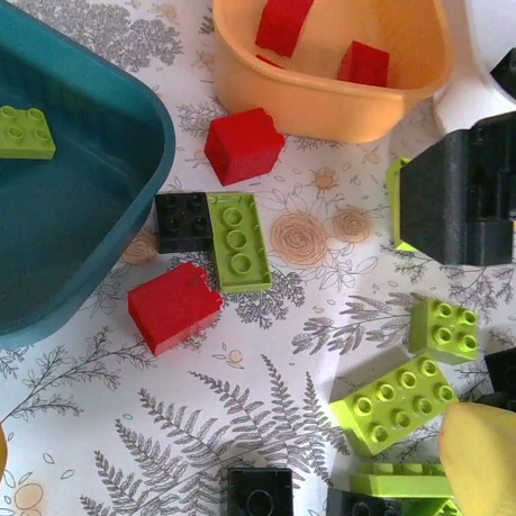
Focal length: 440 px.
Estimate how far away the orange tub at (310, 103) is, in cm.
28.6
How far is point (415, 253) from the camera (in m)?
0.302
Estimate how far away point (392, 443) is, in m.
0.229
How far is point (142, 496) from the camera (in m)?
0.217
